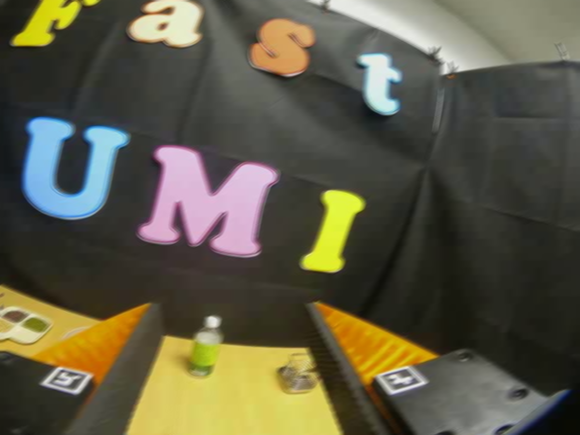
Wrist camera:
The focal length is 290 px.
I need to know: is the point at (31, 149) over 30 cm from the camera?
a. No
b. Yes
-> b. Yes
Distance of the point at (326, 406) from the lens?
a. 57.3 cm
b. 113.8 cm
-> a. 57.3 cm
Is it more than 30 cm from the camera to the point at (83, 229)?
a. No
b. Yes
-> b. Yes
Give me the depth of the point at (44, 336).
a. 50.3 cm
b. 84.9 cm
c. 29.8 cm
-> a. 50.3 cm
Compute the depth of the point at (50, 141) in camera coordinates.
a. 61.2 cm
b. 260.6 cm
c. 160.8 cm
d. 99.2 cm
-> a. 61.2 cm
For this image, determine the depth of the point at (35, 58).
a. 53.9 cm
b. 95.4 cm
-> a. 53.9 cm
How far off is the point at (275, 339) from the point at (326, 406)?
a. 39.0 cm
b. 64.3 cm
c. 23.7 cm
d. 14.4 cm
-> a. 39.0 cm
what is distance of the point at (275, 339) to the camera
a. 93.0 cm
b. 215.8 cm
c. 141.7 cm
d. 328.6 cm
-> a. 93.0 cm
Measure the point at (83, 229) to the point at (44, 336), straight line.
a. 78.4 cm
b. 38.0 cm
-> b. 38.0 cm
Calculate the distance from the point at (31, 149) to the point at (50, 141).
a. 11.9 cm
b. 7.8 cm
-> b. 7.8 cm
